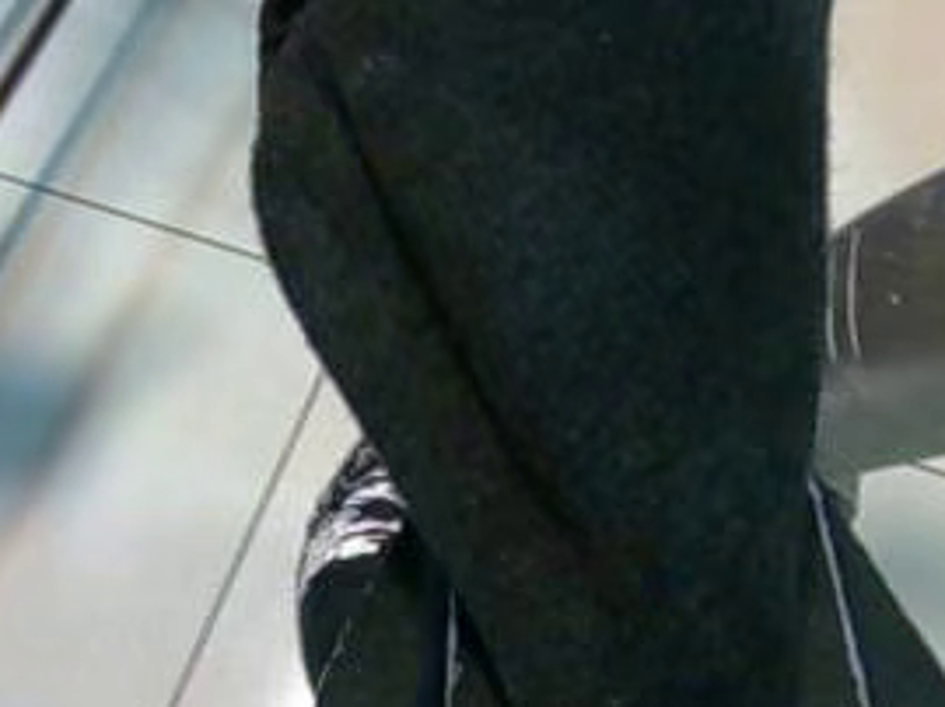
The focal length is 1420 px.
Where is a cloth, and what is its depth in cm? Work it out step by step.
Position in the image: (537, 145)
Edges: (261, 216), (821, 233)
Apparent size = sqrt((821 - 261)**2 + (233 - 216)**2) = 560 px
Real size ~ 2.9 cm
Depth = focal length * real size / apparent size = 1420 * 2.9 / 560 = 7.4 cm
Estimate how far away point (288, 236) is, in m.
0.075
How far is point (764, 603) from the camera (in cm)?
6.8
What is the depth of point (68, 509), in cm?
93.4
